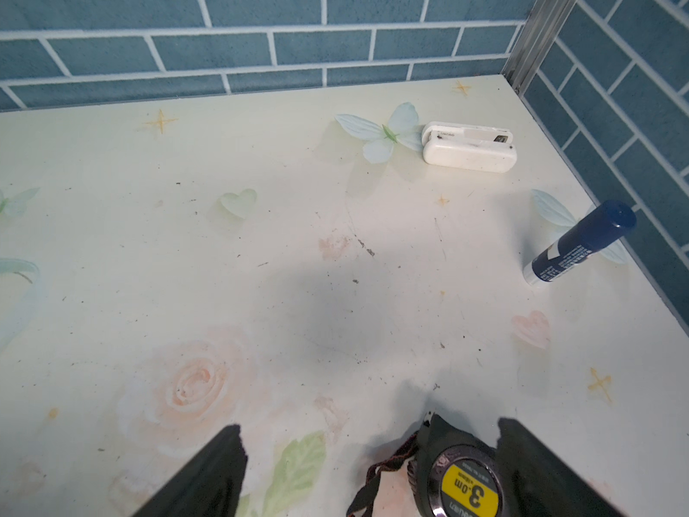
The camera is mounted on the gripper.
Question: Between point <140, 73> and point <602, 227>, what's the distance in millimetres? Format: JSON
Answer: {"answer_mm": 480}

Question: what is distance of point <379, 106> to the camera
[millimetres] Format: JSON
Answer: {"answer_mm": 377}

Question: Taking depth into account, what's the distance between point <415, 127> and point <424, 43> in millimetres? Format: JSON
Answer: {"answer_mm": 131}

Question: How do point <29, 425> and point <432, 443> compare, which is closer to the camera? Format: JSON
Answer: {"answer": "point <432, 443>"}

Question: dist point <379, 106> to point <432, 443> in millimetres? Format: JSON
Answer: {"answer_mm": 353}

